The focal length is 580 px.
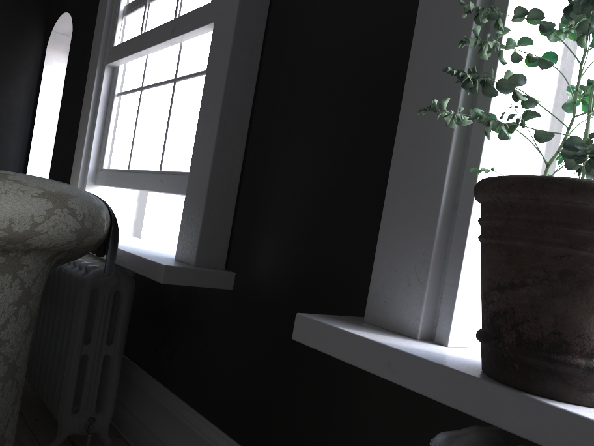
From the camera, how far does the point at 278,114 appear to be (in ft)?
6.98

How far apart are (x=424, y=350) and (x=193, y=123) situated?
177 centimetres

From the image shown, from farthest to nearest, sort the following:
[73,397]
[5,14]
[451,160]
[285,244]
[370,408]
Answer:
1. [5,14]
2. [73,397]
3. [285,244]
4. [370,408]
5. [451,160]

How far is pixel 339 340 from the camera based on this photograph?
1265 mm

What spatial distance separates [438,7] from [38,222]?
1.14 meters

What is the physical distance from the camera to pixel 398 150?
1.43m

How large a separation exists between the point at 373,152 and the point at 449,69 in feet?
2.49

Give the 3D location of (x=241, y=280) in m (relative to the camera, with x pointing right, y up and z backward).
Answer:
(-0.21, -0.21, -2.17)

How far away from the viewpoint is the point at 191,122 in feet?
8.62

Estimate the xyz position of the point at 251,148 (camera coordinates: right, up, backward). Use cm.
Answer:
(-18, 29, -224)

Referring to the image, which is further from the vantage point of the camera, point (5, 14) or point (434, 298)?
point (5, 14)

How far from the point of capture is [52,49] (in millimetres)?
5358

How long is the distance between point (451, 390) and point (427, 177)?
20.3 inches

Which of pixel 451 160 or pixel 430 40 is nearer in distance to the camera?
pixel 451 160

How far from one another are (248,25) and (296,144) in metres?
0.56

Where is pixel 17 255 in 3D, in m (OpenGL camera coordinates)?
(-0.81, -0.09, -1.66)

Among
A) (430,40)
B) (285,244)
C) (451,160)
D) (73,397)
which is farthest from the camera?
(73,397)

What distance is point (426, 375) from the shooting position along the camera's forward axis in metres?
1.07

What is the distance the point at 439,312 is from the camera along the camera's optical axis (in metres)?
1.29

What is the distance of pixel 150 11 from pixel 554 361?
2827mm

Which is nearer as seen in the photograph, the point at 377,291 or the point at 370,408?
the point at 377,291

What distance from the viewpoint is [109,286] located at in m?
2.48

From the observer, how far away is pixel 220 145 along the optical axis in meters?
2.21
